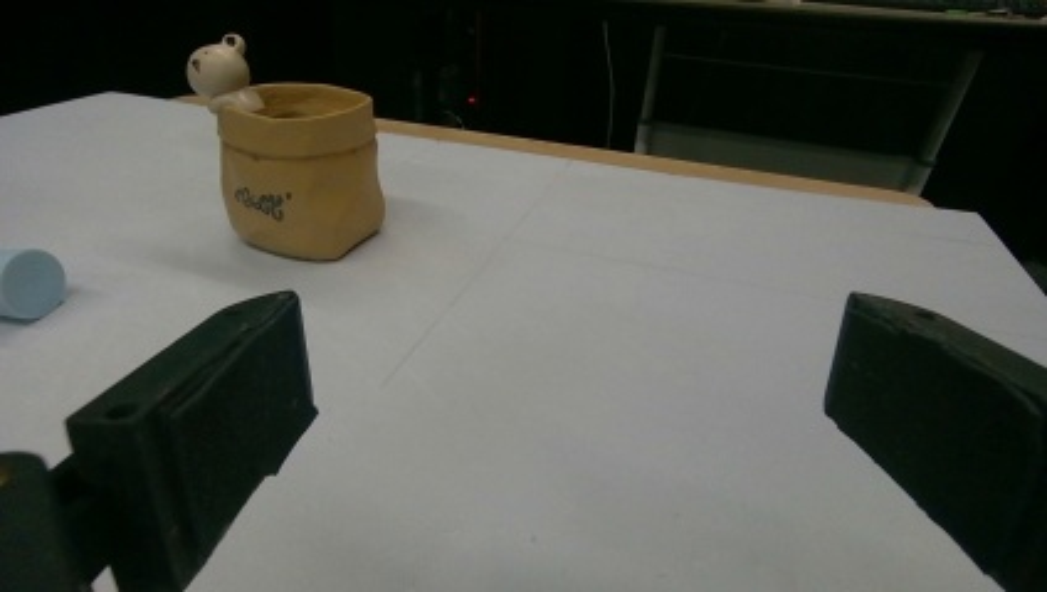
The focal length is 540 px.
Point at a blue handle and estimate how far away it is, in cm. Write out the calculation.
Location: (28, 284)
Edge pixels: (33, 250), (33, 321)
Apparent size = 321 − 250 = 71 px
True size ≈ 3.2 cm
Depth = focal length × true size / apparent size = 540 × 3.2 / 71 = 24.3 cm
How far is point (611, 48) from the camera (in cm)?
156.8
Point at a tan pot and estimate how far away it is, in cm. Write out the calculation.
Location: (300, 173)
Edge pixels: (220, 178), (375, 166)
Apparent size = √((375 − 220)² + (178 − 166)²) = 155 px
True size ≈ 7.9 cm
Depth = focal length × true size / apparent size = 540 × 7.9 / 155 = 27.5 cm
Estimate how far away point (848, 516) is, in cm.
16.8
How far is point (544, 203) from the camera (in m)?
0.363
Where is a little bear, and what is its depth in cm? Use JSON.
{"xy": [221, 62], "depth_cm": 25.0}
